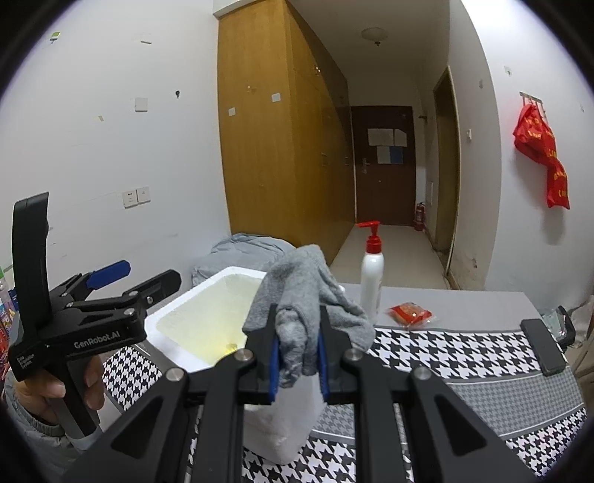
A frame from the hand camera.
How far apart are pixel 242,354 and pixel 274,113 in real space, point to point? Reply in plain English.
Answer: Approximately 1.53 m.
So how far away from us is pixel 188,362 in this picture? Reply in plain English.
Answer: Roughly 0.15 m from the viewpoint.
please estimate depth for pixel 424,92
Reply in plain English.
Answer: Looks like 2.28 m.
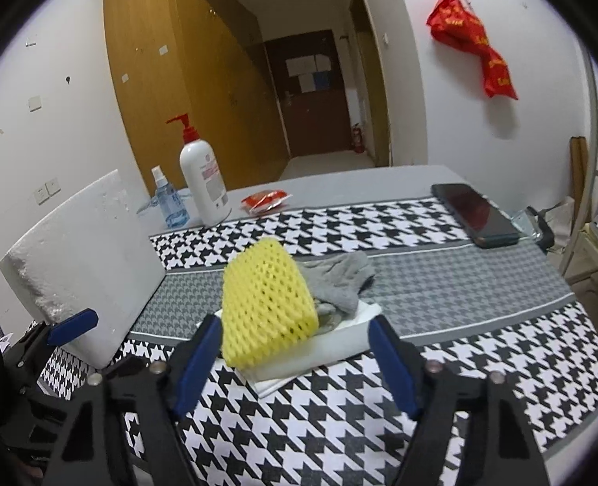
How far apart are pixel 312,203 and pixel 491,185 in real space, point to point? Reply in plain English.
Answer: Approximately 1.38 m.
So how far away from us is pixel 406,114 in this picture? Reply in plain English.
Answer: Roughly 1.28 m from the viewpoint.
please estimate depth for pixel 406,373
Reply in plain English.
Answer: Looks like 0.07 m.
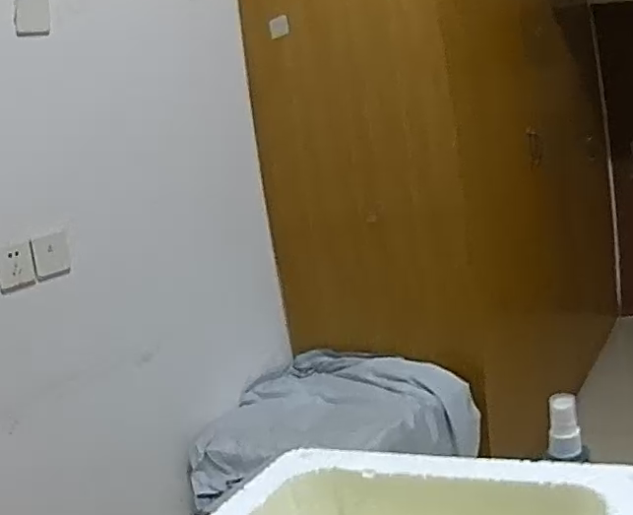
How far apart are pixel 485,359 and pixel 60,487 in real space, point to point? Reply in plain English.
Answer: Approximately 1.07 m.
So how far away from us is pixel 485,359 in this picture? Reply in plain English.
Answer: Roughly 1.49 m from the viewpoint.
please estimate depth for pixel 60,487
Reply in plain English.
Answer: Looks like 1.11 m.
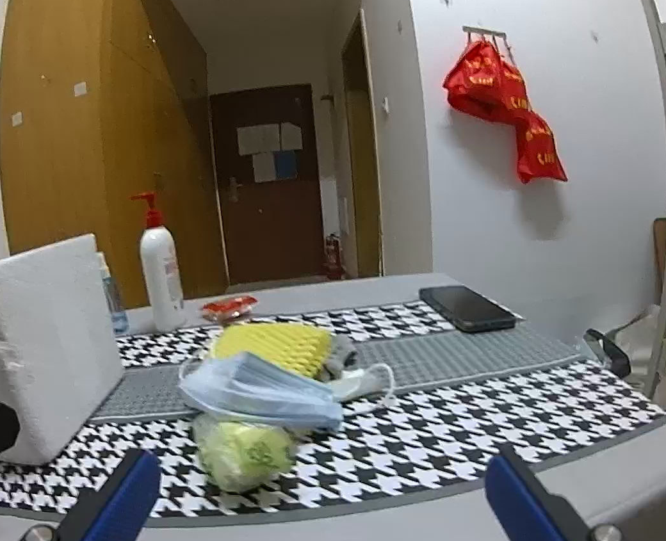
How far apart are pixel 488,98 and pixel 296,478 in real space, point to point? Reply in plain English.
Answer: Approximately 1.46 m.
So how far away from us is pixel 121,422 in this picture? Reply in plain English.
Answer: Roughly 0.29 m from the viewpoint.
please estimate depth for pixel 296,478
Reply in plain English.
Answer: Looks like 0.22 m.
